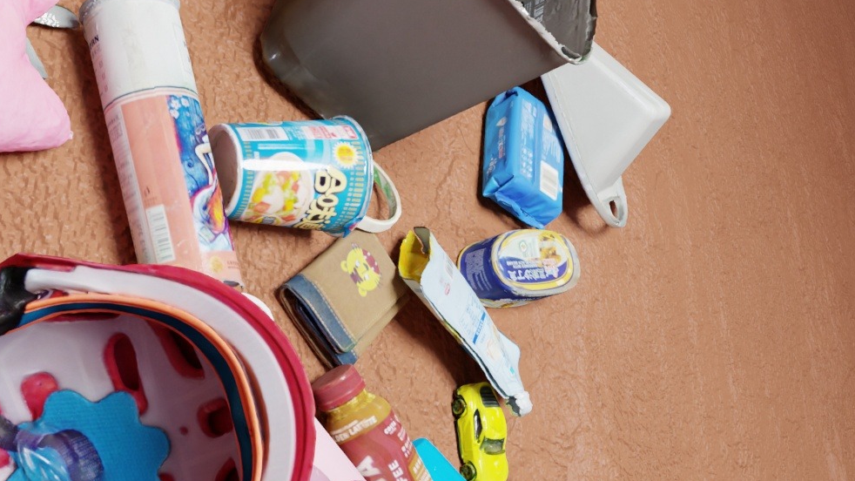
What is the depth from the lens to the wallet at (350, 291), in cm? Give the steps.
Edge pixels: (299, 333), (395, 265)
Actual size across the line of sight ~ 9.8 cm
Apparent size = sqrt((395 - 299)**2 + (333 - 265)**2) = 118 px
Focal length ~ 800 px
Distance from the camera = focal length * actual size / apparent size = 800 * 9.8 / 118 = 66.4 cm
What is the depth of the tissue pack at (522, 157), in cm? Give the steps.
Edge pixels: (527, 91), (521, 221)
Actual size across the line of sight ~ 14.2 cm
Apparent size = sqrt((527 - 521)**2 + (221 - 91)**2) = 130 px
Distance from the camera = focal length * actual size / apparent size = 800 * 14.2 / 130 = 87.4 cm
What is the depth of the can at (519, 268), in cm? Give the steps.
Edge pixels: (467, 281), (575, 248)
Actual size across the line of sight ~ 11.5 cm
Apparent size = sqrt((575 - 467)**2 + (281 - 248)**2) = 113 px
Distance from the camera = focal length * actual size / apparent size = 800 * 11.5 / 113 = 81.4 cm
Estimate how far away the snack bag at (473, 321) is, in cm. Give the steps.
Edge pixels: (403, 238), (532, 409)
Actual size across the line of sight ~ 19.7 cm
Apparent size = sqrt((532 - 403)**2 + (409 - 238)**2) = 214 px
Distance from the camera = focal length * actual size / apparent size = 800 * 19.7 / 214 = 73.6 cm
